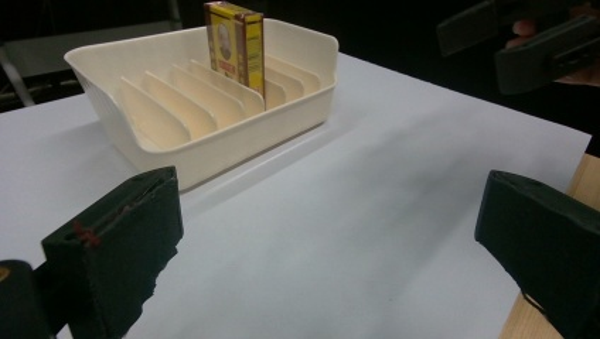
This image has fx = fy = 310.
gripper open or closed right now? It's open, with a wide gap between the jaws.
Pixel <561, 221> or pixel <545, 50>, which one's closer? Tell me briefly. pixel <561, 221>
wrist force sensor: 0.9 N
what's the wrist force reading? 0.9 N
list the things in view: A cream slotted bin, a yellow and red box, a white sheet-like surface, dark green gripper jaws, and a dark object with fingers at the top right.
When you look at this photo, can you tell me which of the two, pixel <551, 20> or the box at <234, 43>, is positioned farther away from the camera that took it? Answer in a sentence. The box at <234, 43> sits farther back.
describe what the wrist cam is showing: A gripper's two dark green jaws are over a white surface, with a cream divided bin holding a small yellow and red box behind them.
